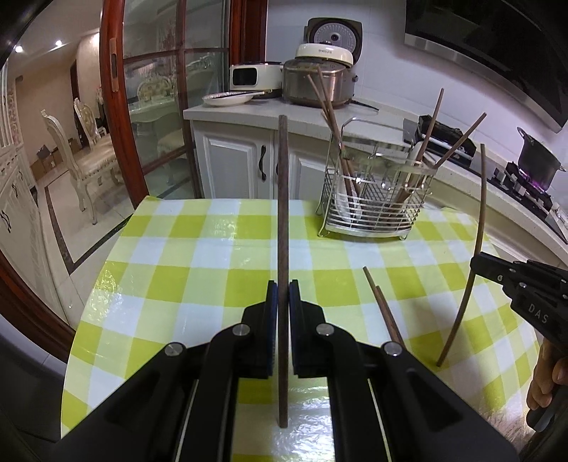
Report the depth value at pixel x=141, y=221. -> 34.7 centimeters
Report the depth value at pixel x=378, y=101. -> 83.2 centimeters
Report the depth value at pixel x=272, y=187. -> 74.5 centimeters
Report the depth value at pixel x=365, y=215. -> 30.0 centimeters
